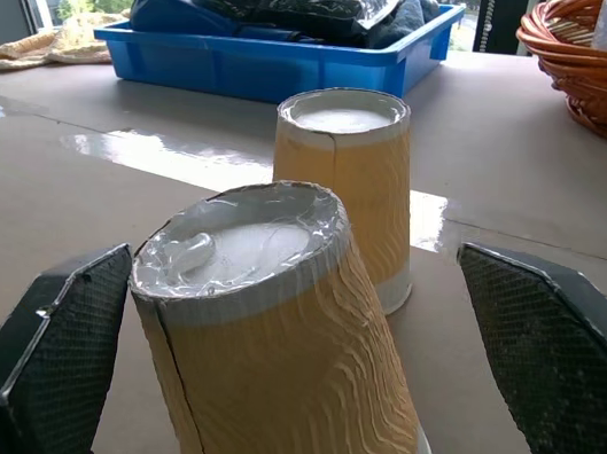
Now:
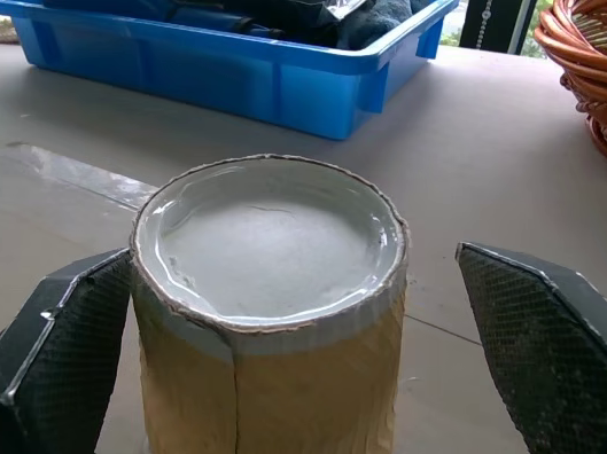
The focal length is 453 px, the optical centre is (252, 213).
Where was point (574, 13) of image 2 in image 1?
[551, 17]
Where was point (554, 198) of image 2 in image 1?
[531, 148]
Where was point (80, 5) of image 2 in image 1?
[165, 28]
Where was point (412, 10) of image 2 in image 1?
[424, 22]
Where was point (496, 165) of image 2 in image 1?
[490, 130]
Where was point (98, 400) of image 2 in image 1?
on the gripper
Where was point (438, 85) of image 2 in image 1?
[448, 80]
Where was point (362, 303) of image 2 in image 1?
[381, 126]
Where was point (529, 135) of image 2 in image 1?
[519, 111]
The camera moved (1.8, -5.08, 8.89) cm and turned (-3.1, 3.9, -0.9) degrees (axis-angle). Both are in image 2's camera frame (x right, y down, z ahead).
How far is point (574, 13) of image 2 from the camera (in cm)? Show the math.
Same point in image 1: (551, 17)
Lens distortion: too large to triangulate
Estimated depth ≈ 27.9 cm
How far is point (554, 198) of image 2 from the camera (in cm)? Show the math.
Same point in image 1: (531, 148)
Lens distortion: small
With the camera's turn undone = (531, 148) rotated by (3.1, -3.9, 0.9) degrees = (493, 130)
Parallax in y = 130 − 198 = -68 px
Pixels from centre = 130 − 213 = -83 px
Depth = (focal length × move down − pixels from centre × move ahead) / parallax = (453 × (-5.08) − (-83) × 8.89) / (-68) = (-2301.24 − (-737.87)) / (-68) = -1563.37 / (-68) = 23.0 cm
